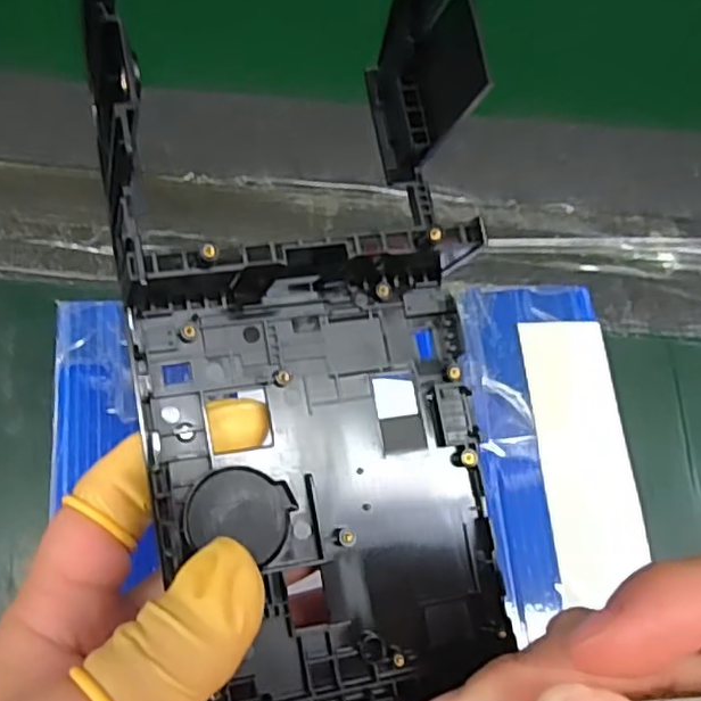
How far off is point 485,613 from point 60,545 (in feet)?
0.31

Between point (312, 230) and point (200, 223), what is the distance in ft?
0.14

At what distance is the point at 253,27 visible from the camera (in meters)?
0.29

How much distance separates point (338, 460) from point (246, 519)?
0.97 inches

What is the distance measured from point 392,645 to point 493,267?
0.16m

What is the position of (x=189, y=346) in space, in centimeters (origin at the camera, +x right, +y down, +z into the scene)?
(-3.6, 0.0, 14.3)

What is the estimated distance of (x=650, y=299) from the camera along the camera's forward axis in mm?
283

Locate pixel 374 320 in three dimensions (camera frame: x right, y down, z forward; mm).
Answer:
(3, -6, 161)

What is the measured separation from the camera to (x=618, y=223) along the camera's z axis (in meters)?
0.29

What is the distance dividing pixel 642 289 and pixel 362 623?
18.9 cm

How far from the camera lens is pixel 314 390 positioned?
0.15 metres

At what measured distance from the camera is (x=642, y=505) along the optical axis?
0.24 m

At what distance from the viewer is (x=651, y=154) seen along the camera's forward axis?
31.0 centimetres

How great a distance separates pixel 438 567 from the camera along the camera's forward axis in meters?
0.15

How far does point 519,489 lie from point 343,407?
0.339 ft

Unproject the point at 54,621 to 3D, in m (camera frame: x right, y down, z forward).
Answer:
(-0.056, 0.051, 0.113)

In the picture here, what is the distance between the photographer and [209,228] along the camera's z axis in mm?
248

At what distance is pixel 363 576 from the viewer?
0.479 feet
